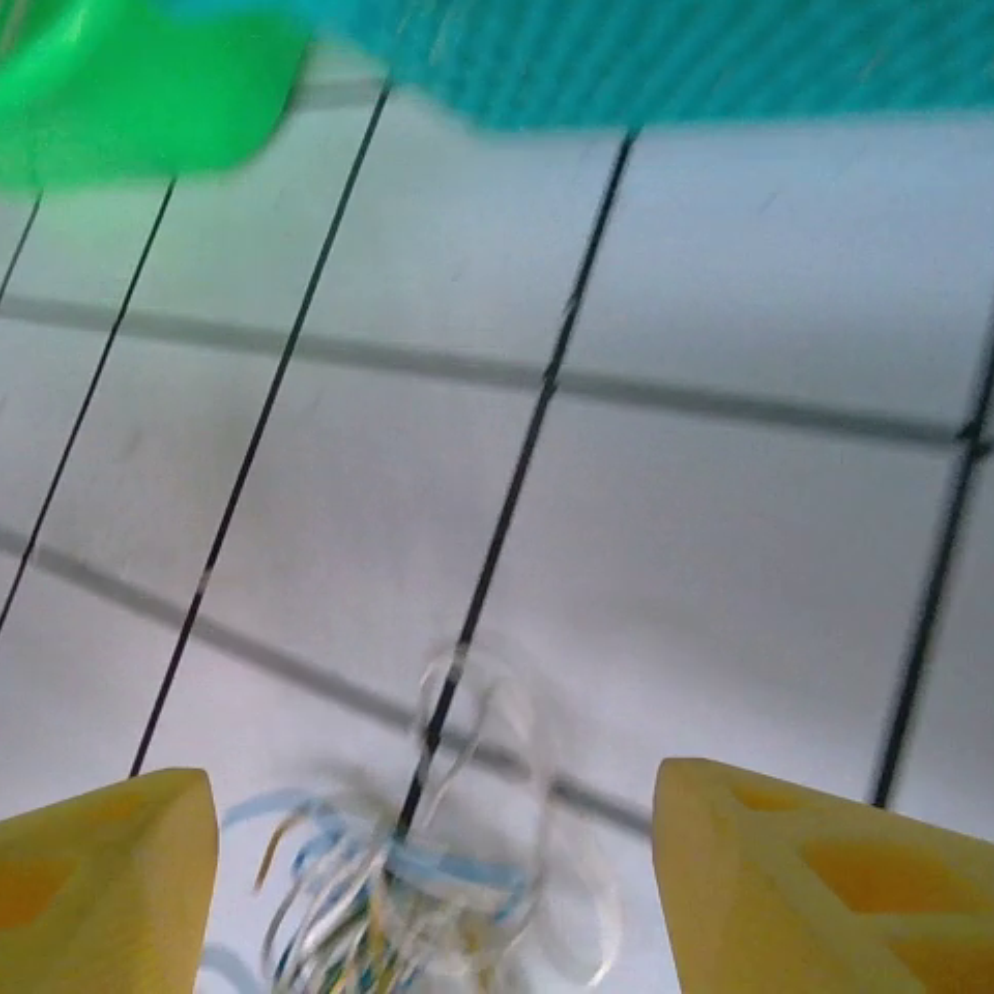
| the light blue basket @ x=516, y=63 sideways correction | 2.3 cm to the right. |
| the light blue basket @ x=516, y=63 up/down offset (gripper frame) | 8.1 cm up. |
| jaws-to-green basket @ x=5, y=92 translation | 12.1 cm to the left, 7.5 cm up and 19.7 cm forward. |
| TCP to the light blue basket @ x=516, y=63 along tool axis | 15.9 cm. |
